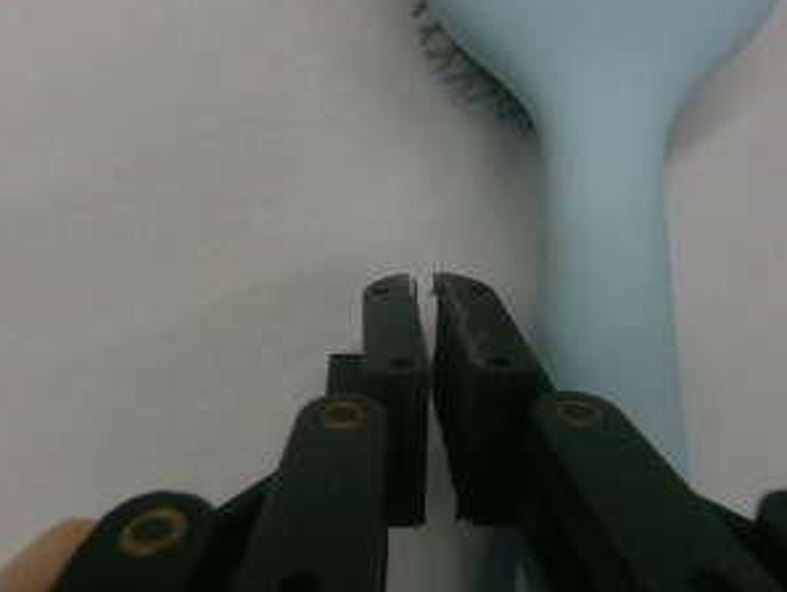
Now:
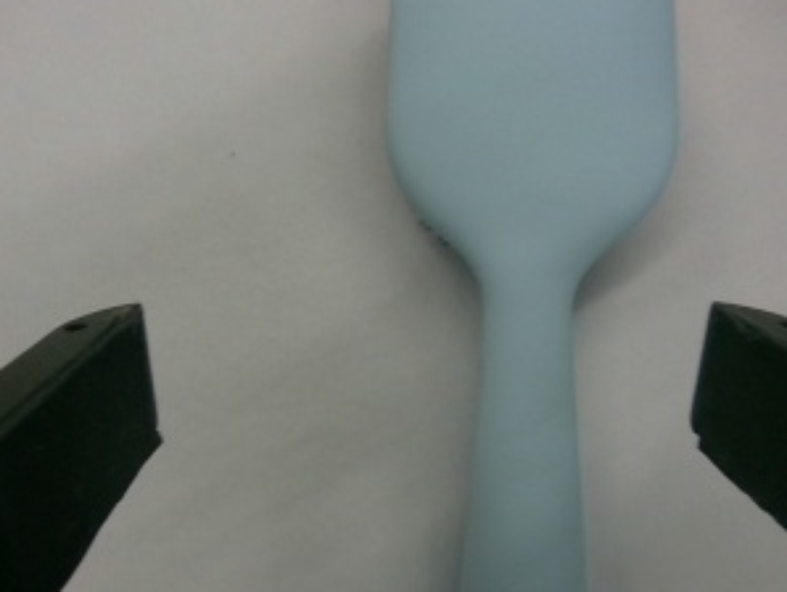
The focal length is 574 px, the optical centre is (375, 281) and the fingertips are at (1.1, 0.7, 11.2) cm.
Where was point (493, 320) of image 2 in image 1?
[564, 175]
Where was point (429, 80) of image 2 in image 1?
out of view
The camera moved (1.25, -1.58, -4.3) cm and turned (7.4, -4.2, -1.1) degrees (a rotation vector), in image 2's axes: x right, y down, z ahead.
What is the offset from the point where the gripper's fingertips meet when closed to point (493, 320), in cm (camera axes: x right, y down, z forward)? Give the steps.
Same point in image 1: (564, 175)
Lens distortion: small
Corrected for the turn = (564, 175) rotated by (-7.4, 4.2, 1.1) degrees = (610, 253)
Shift in x = 610 - 493 = 117 px
Pixels from centre = 610 - 375 = 235 px
Depth = (focal length * move right - pixels from centre * move ahead) / shift = (574 * 1.25 - 235 * (-4.3)) / 117 = (717.5 - (-1010.5)) / 117 = 1728 / 117 = 14.8 cm
Right of the camera = (x - centre x) * depth / focal length = (493 - 375) * 14.8 / 574 = 3.0 cm
Down from the camera = (y - centre y) * depth / focal length = (320 - 281) * 14.8 / 574 = 1.0 cm
From the fingertips = (right, down, depth) - fingertips = (3.0, 1.0, 14.8) - (1.1, 0.7, 11.2) = (1.9, 0.3, 3.6) cm
Between the fingers? no
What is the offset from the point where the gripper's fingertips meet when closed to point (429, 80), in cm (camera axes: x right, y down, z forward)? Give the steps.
Same point in image 1: out of view, so can't triangulate
Depth by eye ~ 14.7 cm
Right of the camera = (x - centre x) * depth / focal length = (429 - 375) * 14.7 / 574 = 1.4 cm
Down from the camera = (y - centre y) * depth / focal length = (80 - 281) * 14.7 / 574 = -5.1 cm
From the fingertips = (right, down, depth) - fingertips = (1.4, -5.1, 14.7) - (1.1, 0.7, 11.2) = (0.3, -5.8, 3.5) cm
Between the fingers? no
